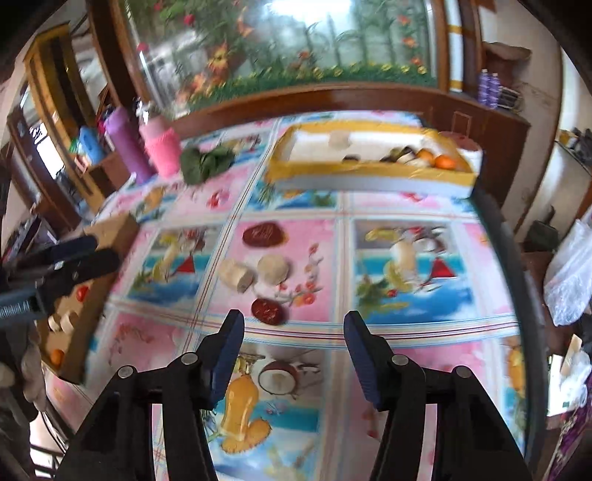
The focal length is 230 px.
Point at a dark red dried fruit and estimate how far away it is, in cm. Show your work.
Pixel: (268, 310)
Opposite edges: (251, 307), (287, 317)
Apparent size = √((287 - 251)² + (317 - 307)²) = 37 px
True size ≈ 3.4 cm
Distance = focal length · true size / apparent size = 230 · 3.4 / 37 = 21.1 cm
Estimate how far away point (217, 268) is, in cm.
25.0
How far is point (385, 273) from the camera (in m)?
0.208
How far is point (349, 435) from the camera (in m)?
0.125
